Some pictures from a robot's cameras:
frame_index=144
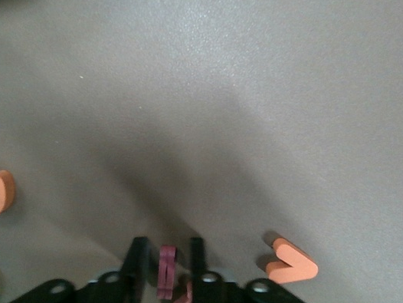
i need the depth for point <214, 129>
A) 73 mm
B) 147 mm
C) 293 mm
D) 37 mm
B) 147 mm
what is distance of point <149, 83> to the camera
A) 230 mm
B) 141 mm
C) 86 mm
B) 141 mm
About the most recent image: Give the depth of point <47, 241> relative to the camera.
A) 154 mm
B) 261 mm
A) 154 mm
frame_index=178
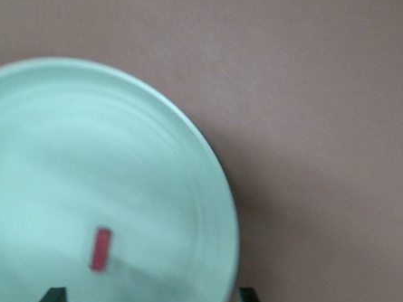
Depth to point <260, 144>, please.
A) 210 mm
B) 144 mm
A) 210 mm
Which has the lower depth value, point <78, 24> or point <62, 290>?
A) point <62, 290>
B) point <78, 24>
A) point <62, 290>
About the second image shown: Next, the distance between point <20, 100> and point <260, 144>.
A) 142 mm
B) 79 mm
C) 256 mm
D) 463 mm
A) 142 mm
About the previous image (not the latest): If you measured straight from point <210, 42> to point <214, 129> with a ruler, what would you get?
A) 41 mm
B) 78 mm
A) 41 mm
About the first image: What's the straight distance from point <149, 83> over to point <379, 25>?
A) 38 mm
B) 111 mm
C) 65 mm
B) 111 mm
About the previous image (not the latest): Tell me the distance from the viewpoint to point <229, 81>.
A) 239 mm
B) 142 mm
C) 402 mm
B) 142 mm
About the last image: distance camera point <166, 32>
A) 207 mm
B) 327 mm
A) 207 mm
